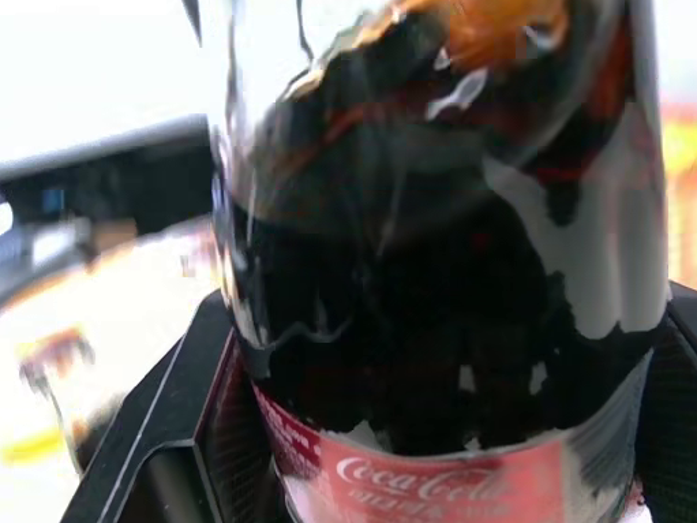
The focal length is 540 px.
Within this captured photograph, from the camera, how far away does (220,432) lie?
0.061 meters

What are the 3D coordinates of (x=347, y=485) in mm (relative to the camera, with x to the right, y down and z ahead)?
(0, 26, 62)

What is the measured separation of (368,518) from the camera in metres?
0.063

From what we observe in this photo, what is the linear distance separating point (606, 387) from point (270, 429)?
40 mm

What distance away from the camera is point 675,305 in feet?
0.225

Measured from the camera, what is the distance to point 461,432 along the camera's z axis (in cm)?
5.5

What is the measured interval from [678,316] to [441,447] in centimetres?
3.7

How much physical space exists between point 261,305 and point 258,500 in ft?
0.087

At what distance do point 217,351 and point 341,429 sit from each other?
19 mm

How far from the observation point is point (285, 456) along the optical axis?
6.6 cm

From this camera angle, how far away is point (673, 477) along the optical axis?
65 mm

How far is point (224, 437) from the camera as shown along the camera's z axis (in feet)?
0.204

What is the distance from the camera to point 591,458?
0.062 m

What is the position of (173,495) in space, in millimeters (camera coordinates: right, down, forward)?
(-19, 26, 59)

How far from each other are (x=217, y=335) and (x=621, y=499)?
0.190 ft

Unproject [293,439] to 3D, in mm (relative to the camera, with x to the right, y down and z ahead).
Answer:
(-6, 21, 63)

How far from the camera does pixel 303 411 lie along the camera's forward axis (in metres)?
0.061

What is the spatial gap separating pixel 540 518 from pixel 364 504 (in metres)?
0.020
